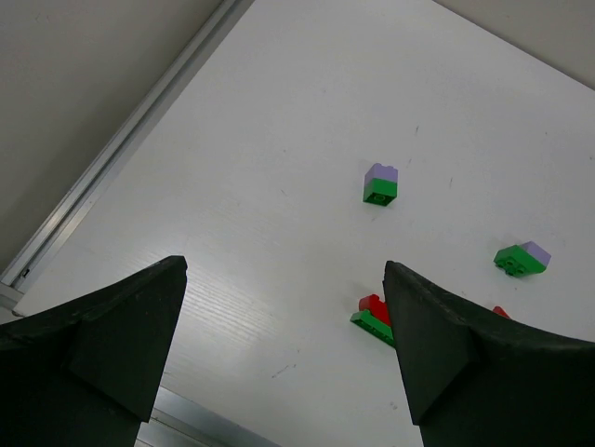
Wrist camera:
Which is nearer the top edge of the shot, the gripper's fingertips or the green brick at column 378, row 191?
The green brick at column 378, row 191
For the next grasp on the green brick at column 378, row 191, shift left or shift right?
Right!
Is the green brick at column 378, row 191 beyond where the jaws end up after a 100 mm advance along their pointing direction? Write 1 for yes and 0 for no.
1
